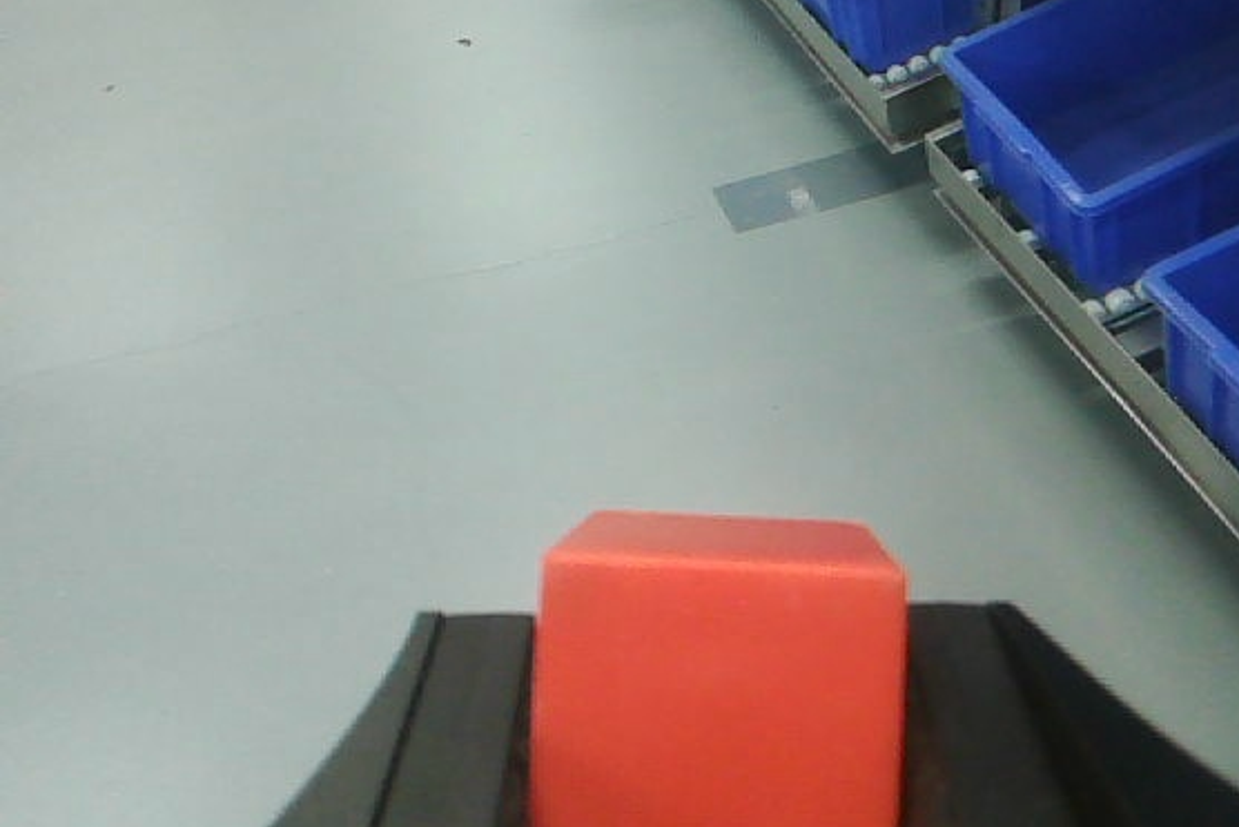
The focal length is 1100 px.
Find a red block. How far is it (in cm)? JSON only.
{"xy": [720, 656], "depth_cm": 10.5}
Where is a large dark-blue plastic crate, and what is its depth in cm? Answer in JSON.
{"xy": [1171, 99], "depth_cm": 130.1}
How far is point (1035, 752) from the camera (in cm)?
9.7
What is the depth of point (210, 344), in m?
1.78
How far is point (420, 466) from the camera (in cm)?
140.0
